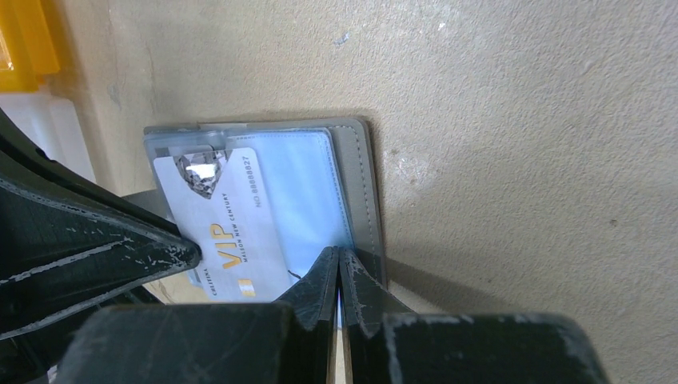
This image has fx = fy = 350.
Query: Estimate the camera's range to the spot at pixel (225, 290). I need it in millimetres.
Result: approx. 192 mm
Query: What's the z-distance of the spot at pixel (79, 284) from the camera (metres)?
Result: approx. 0.156 m
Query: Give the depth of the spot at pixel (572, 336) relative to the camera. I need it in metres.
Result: approx. 0.031 m
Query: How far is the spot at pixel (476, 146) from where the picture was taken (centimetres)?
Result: approx. 10.9 cm
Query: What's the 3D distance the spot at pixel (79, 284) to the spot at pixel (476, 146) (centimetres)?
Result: approx. 17.7 cm
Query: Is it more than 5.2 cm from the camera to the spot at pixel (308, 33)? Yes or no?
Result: yes
